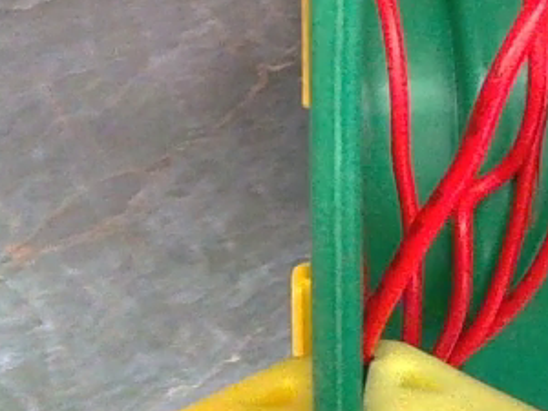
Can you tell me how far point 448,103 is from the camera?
0.384 ft

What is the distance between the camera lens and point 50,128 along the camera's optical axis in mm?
299

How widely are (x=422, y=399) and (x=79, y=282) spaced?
9.69 inches

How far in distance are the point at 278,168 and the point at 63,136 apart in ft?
0.292

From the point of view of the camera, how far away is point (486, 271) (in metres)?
0.121

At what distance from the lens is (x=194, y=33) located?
302 mm

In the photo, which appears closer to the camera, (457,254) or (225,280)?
(457,254)

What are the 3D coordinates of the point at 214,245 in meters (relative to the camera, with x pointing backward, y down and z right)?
(-0.310, 0.016, -0.024)

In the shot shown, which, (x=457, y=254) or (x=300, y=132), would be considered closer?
(x=457, y=254)

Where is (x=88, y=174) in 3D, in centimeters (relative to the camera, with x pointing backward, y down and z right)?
(-30.2, -1.3, -7.5)

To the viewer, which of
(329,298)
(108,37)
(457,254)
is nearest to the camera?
(329,298)

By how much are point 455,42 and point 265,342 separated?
8.60 inches

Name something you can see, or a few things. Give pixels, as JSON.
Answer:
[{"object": "thin red cable", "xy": [494, 95]}]

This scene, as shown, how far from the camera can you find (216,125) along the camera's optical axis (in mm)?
306

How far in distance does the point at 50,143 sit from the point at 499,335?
0.221 m

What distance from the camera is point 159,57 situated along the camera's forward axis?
30.1 centimetres

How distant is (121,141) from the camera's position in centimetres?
30.3

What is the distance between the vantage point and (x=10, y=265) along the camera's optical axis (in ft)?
0.991
